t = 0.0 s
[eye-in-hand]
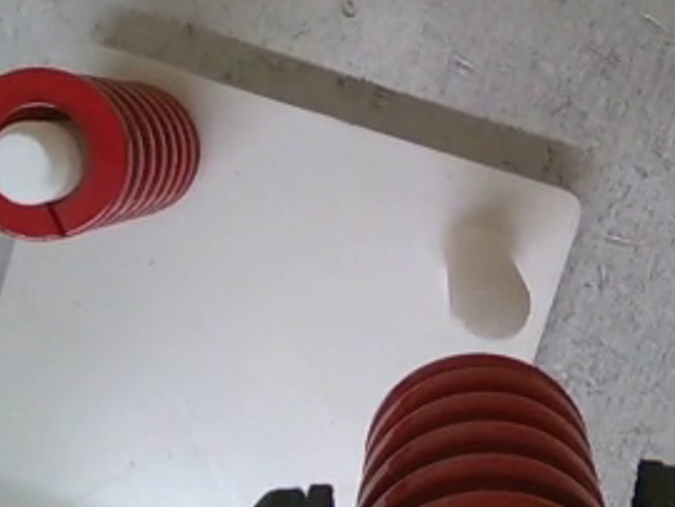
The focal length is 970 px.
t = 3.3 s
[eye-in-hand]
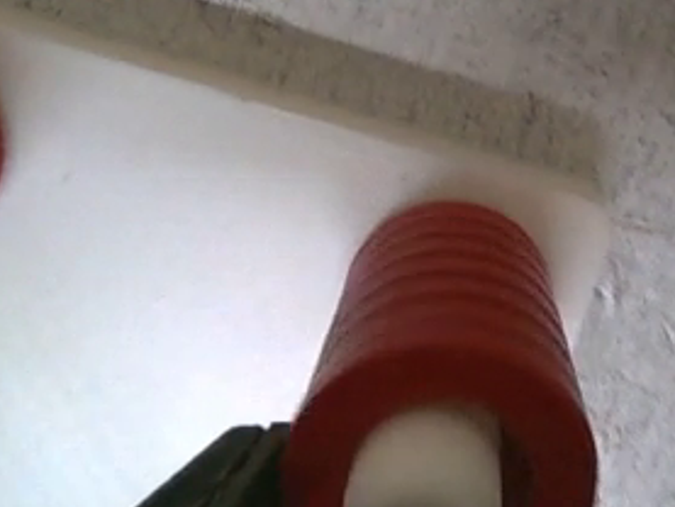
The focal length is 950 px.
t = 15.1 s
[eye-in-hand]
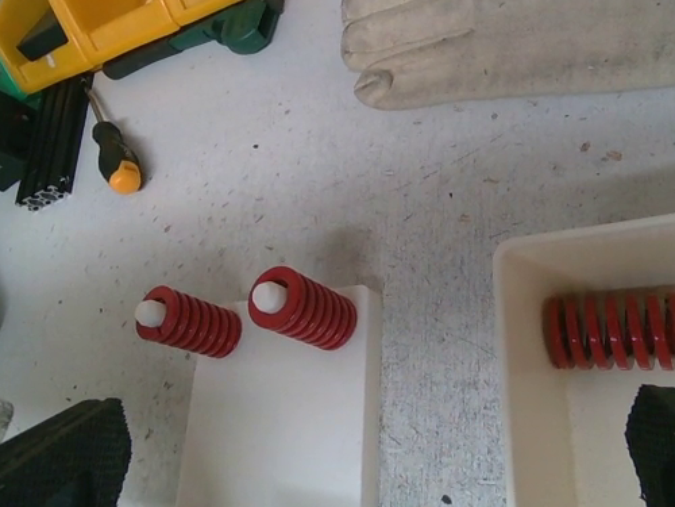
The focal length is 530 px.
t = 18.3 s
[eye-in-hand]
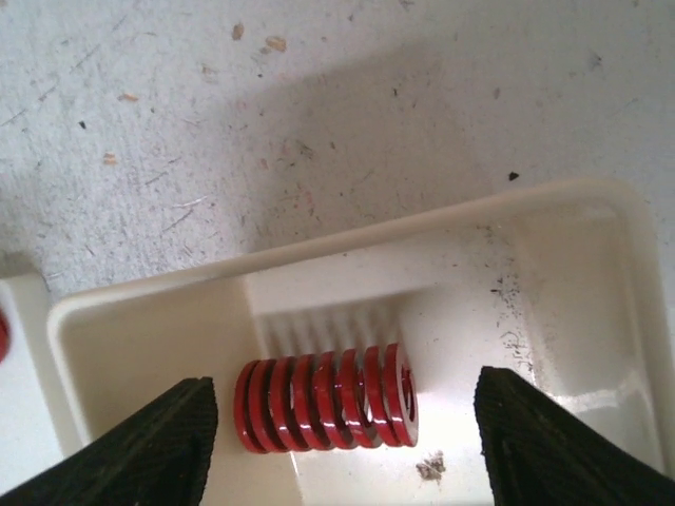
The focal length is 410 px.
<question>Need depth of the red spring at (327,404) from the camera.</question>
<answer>about 12cm</answer>
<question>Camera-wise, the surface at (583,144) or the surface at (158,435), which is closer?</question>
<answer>the surface at (158,435)</answer>
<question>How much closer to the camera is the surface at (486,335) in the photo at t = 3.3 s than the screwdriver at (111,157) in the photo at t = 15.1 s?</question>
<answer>35cm</answer>
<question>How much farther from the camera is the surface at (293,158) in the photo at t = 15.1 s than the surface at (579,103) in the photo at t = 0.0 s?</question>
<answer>14cm</answer>
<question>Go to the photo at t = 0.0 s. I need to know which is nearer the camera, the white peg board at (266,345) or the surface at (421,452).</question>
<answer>the surface at (421,452)</answer>
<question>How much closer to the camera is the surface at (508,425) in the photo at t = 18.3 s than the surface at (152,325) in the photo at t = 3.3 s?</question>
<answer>8cm</answer>
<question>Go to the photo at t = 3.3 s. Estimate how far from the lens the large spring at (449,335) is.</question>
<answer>about 9cm</answer>
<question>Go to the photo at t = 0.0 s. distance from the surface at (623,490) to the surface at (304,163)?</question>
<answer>about 11cm</answer>
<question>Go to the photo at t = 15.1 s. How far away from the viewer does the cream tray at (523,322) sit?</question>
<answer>about 19cm</answer>
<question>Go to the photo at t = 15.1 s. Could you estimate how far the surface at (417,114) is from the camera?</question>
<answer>about 31cm</answer>
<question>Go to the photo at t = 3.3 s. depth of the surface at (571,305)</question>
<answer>about 15cm</answer>
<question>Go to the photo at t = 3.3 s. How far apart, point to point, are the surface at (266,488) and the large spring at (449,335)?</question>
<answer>about 2cm</answer>
